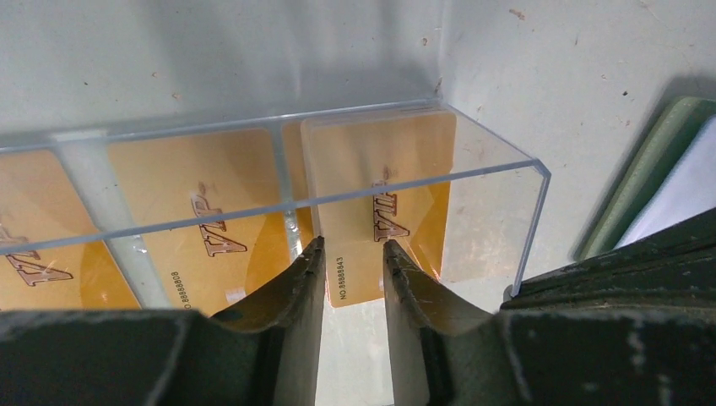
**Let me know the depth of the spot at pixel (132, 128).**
~123 millimeters

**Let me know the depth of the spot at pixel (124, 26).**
~108 millimeters

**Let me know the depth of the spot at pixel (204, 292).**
~161 millimeters

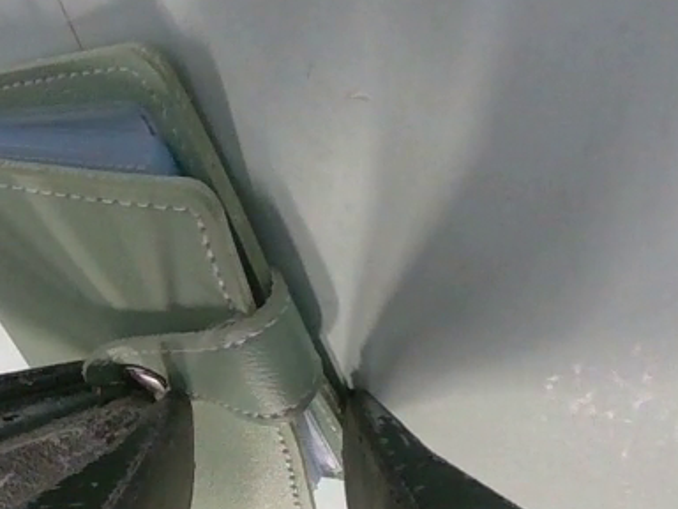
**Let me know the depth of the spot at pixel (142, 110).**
~112 millimeters

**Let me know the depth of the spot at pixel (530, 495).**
~144 millimeters

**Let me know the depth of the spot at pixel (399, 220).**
~111 millimeters

